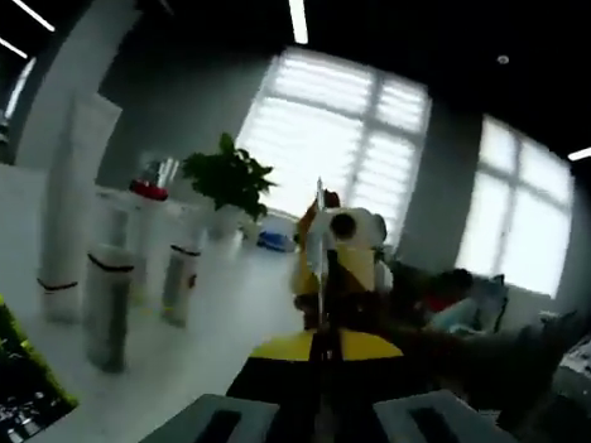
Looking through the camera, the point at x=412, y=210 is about 224.1 cm away.
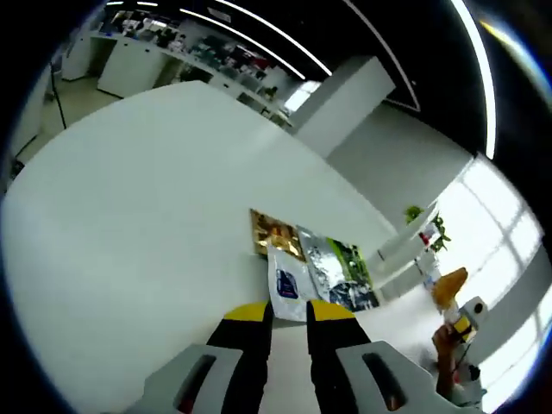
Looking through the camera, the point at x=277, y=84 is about 469.8 cm away.
